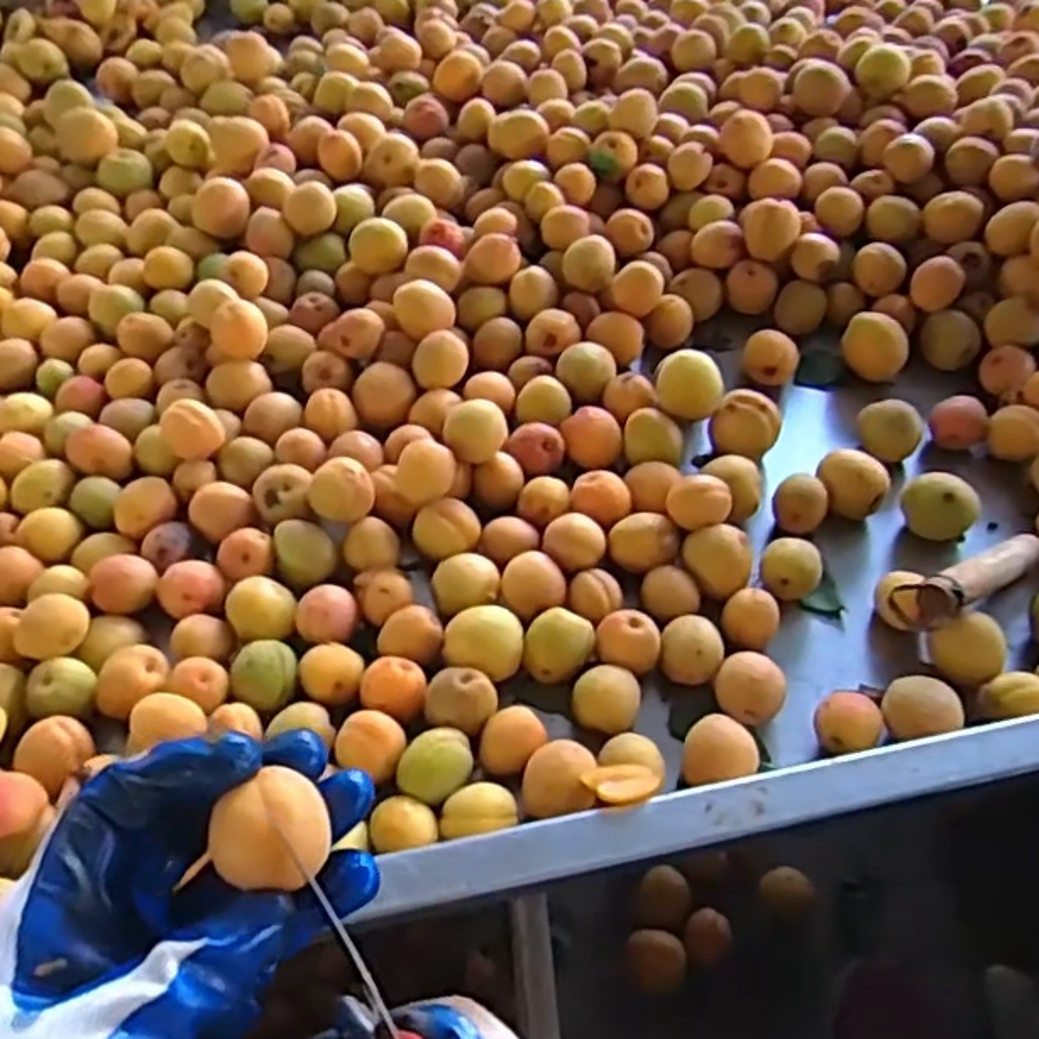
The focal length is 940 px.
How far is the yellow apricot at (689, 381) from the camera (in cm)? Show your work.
Opposite edges: (689, 348), (689, 423)
True size ≈ 4.9 cm
Size in pixels = 423 - 348 = 75 px
Depth = focal length × true size / size in pixels = 940 × 4.9 / 75 = 61.4 cm
